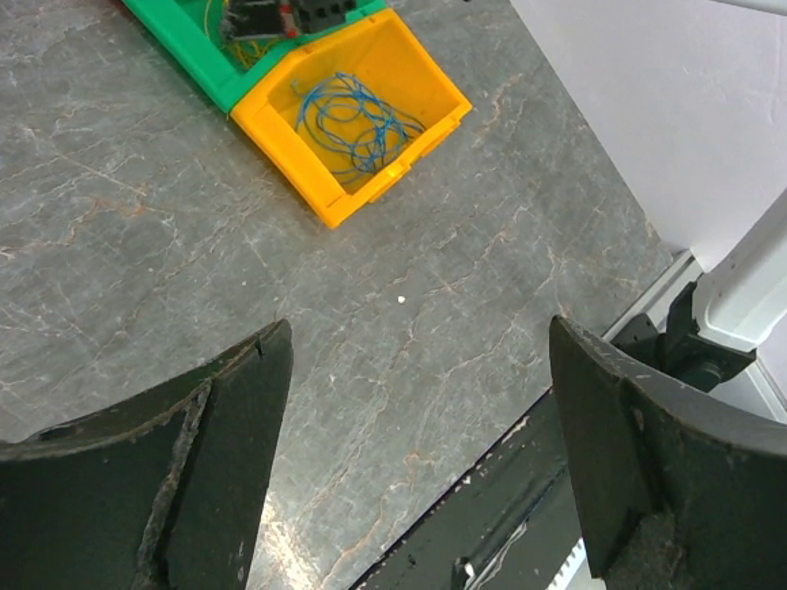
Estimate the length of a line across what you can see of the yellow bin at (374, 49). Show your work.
Real size ≈ 12.3 cm
Edges: (300, 49), (407, 172)
Size in the image = √((407 - 300)² + (172 - 49)²) = 163 px
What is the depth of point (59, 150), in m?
0.356
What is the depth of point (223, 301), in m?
0.380
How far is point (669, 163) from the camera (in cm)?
76.5
